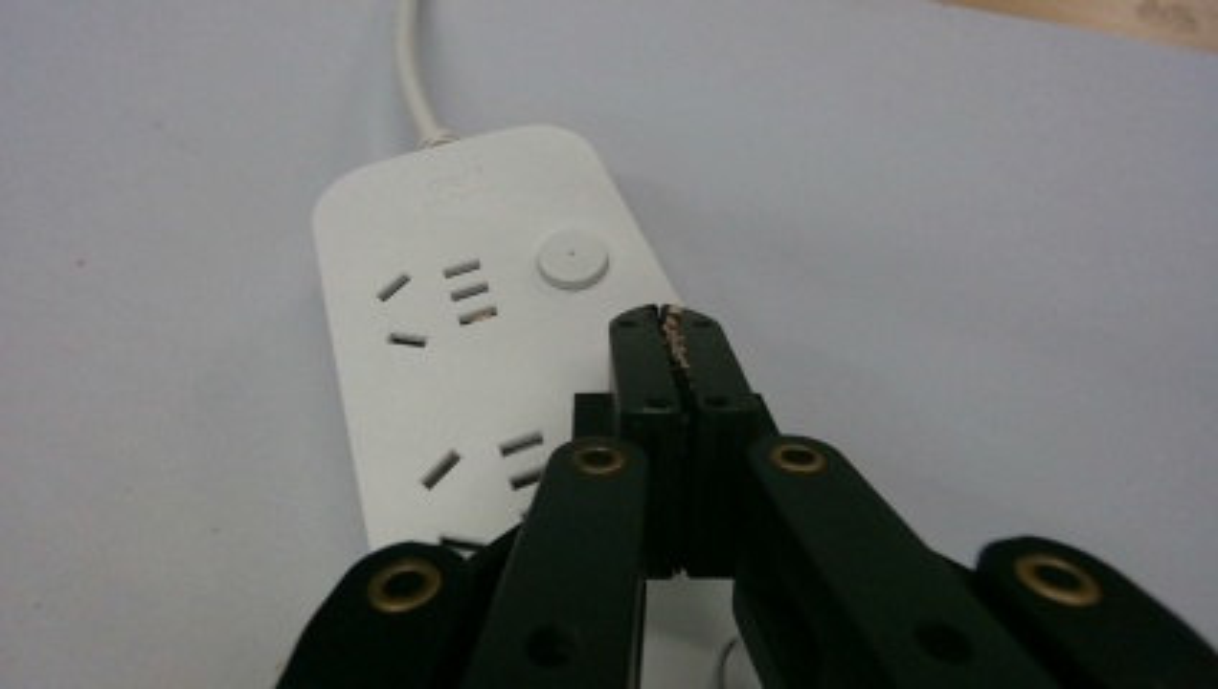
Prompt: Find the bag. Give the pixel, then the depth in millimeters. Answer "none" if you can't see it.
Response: none

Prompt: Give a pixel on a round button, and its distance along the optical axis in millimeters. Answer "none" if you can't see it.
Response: x=570, y=259, 129 millimeters

